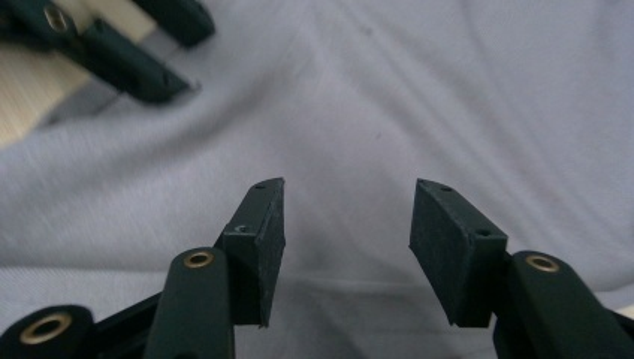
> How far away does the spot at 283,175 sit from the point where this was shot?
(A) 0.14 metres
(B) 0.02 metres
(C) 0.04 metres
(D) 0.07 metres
A
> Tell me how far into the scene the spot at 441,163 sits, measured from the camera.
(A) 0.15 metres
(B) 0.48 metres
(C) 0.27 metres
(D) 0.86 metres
A
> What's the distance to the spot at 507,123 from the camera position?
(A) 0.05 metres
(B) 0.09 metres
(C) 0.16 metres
C
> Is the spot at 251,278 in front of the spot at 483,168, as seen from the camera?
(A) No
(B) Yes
B
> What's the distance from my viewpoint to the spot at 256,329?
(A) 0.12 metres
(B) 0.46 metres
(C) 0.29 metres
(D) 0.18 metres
A
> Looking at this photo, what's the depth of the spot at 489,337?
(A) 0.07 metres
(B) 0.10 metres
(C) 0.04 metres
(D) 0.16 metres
B
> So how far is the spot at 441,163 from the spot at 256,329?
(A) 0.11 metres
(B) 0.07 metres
A
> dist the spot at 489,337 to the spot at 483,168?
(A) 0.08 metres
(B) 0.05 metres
A
